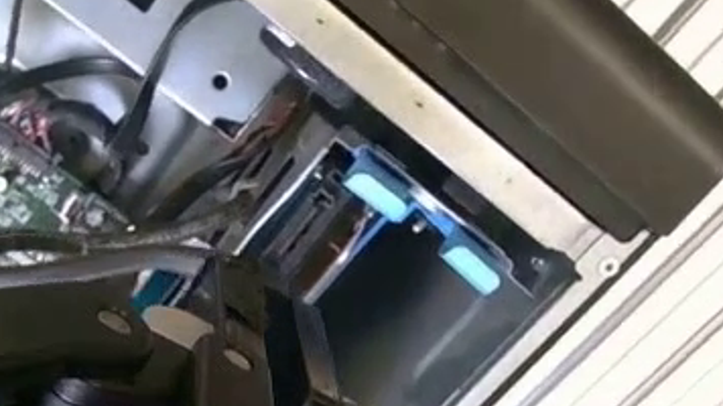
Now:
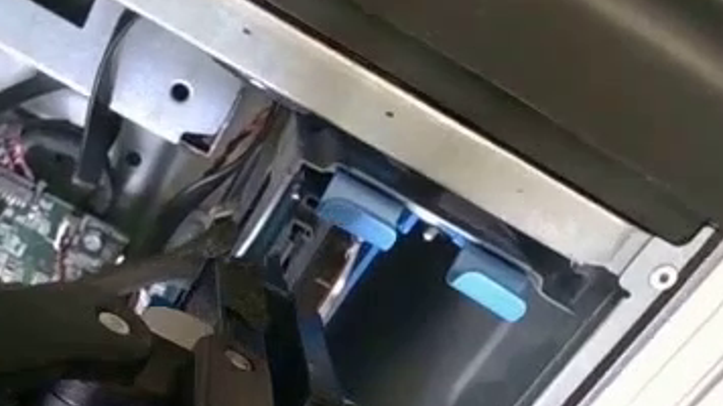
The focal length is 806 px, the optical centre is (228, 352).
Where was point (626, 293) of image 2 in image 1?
[579, 277]
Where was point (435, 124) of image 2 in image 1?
[453, 118]
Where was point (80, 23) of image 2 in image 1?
[144, 8]
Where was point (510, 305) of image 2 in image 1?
[488, 279]
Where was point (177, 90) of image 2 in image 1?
[218, 80]
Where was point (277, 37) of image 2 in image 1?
[343, 31]
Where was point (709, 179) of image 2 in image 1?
[651, 191]
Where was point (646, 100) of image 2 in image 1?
[612, 123]
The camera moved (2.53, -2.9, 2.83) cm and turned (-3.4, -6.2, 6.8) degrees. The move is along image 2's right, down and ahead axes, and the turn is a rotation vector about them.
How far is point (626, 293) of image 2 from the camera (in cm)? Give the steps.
Same point in image 1: (579, 277)
Lens distortion: small
Corrected for the turn = (579, 277) rotated by (3.4, 6.2, -6.8) degrees = (677, 174)
Parallax in y = 174 - 293 = -119 px
Pixels from centre = 174 - 352 = -178 px
Depth = (focal length × move down - pixels from centre × move ahead) / parallax = (806 × (-2.9) - (-178) × 2.83) / (-119) = (-2337.4 - (-503.74)) / (-119) = -1833.66 / (-119) = 15.4 cm
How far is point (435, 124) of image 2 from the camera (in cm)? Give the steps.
Same point in image 1: (453, 118)
Lens distortion: small
Corrected for the turn = (453, 118) rotated by (3.4, 6.2, -6.8) degrees = (522, 24)
Parallax in y = 24 - 124 = -100 px
Pixels from centre = 24 - 352 = -328 px
Depth = (focal length × move down - pixels from centre × move ahead) / parallax = (806 × (-2.9) - (-328) × 2.83) / (-100) = (-2337.4 - (-928.24)) / (-100) = -1409.16 / (-100) = 14.1 cm
